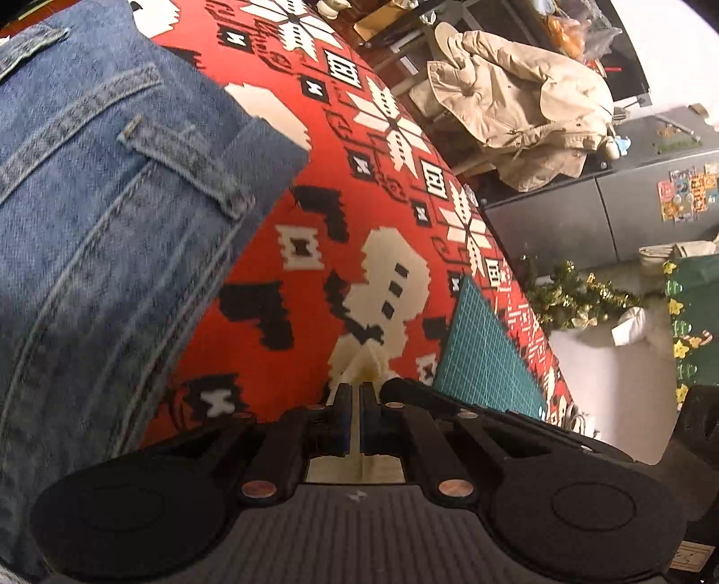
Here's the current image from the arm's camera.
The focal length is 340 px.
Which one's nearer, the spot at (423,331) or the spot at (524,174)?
the spot at (423,331)

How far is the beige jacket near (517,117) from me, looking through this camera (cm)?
67.5 centimetres

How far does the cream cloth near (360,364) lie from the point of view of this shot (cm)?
18.5 centimetres

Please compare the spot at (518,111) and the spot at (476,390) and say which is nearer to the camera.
the spot at (476,390)

